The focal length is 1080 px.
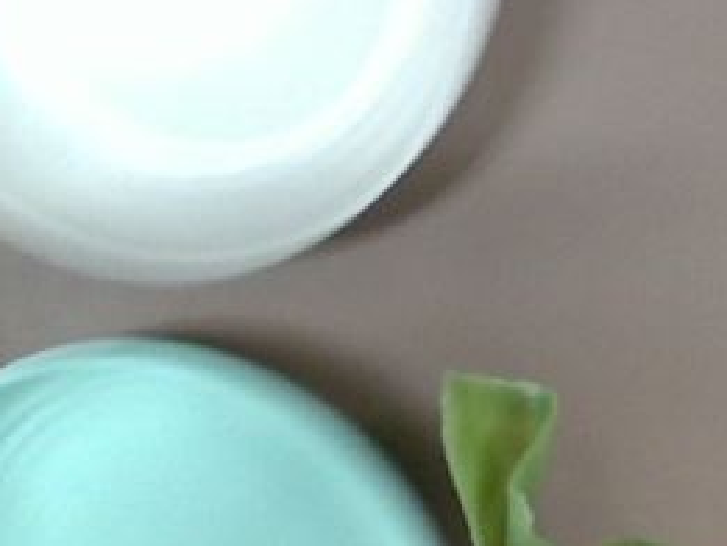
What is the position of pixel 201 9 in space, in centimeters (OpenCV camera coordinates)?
(-4.5, -7.5, 31.7)

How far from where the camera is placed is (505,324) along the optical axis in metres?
0.313

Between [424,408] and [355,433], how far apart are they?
0.022 metres

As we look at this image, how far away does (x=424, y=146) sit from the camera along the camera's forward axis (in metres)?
0.308

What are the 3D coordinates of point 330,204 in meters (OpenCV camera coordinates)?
(-0.008, -0.019, 0.302)

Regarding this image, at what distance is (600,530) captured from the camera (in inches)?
12.53

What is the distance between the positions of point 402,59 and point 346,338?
87mm

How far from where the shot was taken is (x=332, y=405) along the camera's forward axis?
33.6 cm

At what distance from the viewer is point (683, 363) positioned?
0.978 ft

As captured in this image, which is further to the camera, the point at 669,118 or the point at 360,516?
the point at 360,516

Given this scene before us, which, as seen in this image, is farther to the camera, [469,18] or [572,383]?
[572,383]

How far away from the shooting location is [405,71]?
0.292 meters

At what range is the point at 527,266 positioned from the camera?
30.7cm

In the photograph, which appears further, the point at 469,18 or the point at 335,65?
the point at 335,65

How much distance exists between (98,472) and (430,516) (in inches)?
4.27

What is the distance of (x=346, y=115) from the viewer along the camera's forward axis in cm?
30.3

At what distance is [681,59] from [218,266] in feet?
0.467

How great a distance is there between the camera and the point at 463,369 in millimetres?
319

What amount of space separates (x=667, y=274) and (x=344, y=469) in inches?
4.23

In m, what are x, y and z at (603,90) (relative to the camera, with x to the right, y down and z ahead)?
(0.066, -0.050, 0.288)

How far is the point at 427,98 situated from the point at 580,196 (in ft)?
0.168
